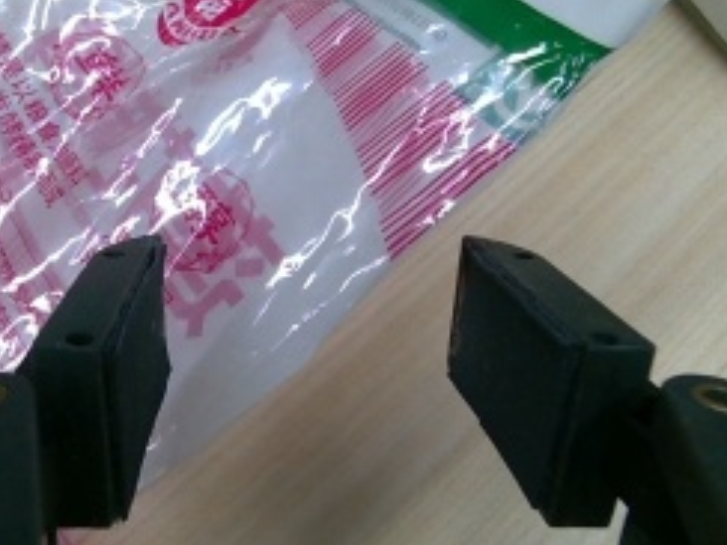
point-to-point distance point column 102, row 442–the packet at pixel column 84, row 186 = 2.8 in
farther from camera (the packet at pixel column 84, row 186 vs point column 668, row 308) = point column 668, row 308
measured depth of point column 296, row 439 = 5.3 in
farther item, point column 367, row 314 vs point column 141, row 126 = point column 367, row 314
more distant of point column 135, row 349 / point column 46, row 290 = point column 46, row 290
